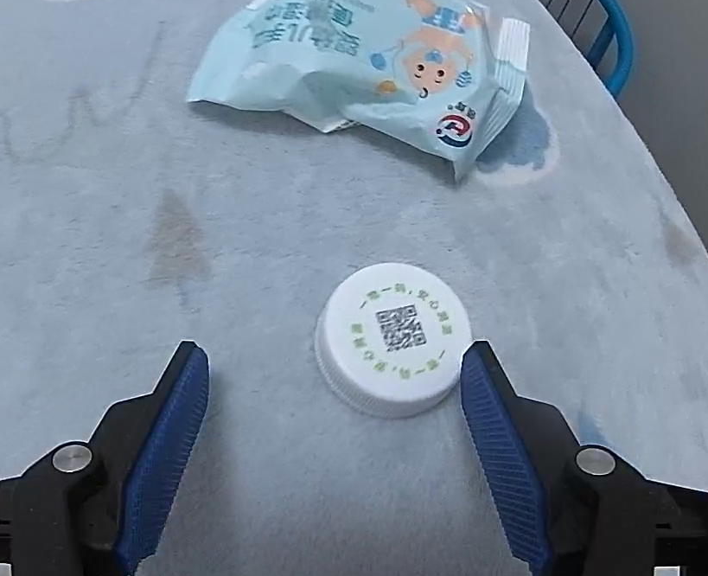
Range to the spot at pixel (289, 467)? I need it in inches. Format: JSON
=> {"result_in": 4.8}
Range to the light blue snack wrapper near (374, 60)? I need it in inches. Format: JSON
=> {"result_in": 6.1}
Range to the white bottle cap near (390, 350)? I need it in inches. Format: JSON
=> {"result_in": 5.0}
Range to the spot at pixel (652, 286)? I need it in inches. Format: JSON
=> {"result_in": 6.5}
